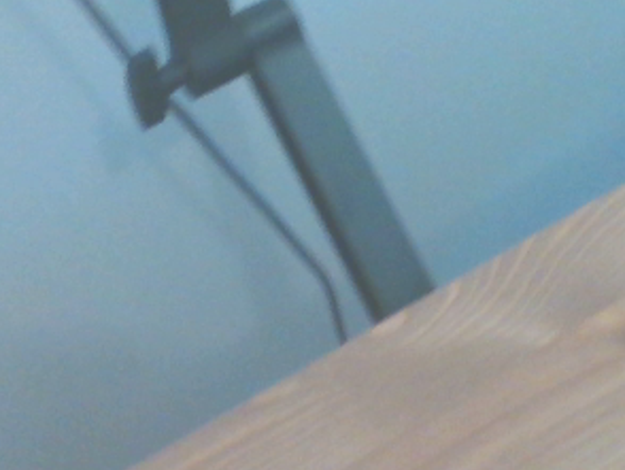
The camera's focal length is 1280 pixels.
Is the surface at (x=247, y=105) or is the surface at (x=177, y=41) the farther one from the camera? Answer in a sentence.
The surface at (x=247, y=105) is deeper.

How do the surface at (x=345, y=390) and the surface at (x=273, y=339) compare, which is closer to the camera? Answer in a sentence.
The surface at (x=345, y=390) is nearer the lens.

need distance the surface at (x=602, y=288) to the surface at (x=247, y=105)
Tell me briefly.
~322 millimetres

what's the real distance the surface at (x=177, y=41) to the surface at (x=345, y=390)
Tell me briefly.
Estimated: 156 millimetres.

